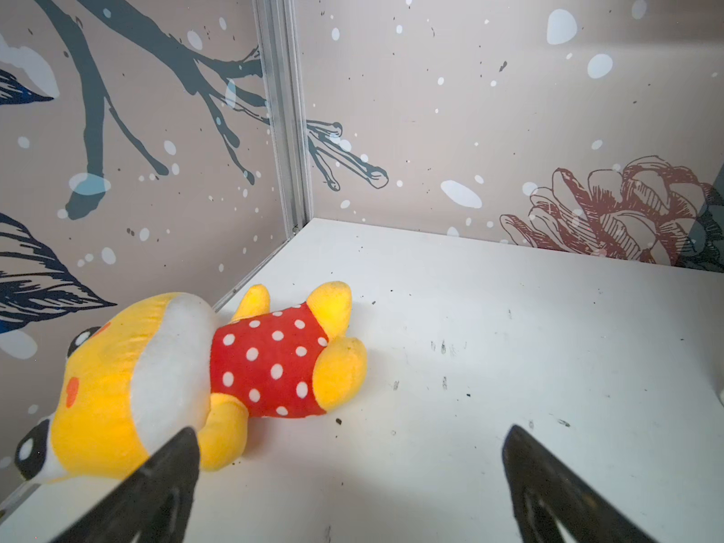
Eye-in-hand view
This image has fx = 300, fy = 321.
Input: Which is nearer to the camera, would you say: the spot at pixel (402,477) or the spot at pixel (301,289)?
Output: the spot at pixel (402,477)
Input: From where this photo was taken, how far away is the spot at pixel (330,373)? Roughly is fine.
Output: 19 cm
Input: Could you estimate how far the spot at pixel (461,229) is from the camera? Roughly is fine.
Output: 49 cm
Input: What depth would a depth sensor at the camera report for the spot at pixel (234,335)? Roughly is fine.
Output: 20 cm
Input: how far between the spot at pixel (402,477) and the spot at pixel (234,335)
Roughly is fine.
Output: 14 cm
Input: How much distance separates the camera from the spot at pixel (35,227)? Roughly is fine.
Output: 22 cm
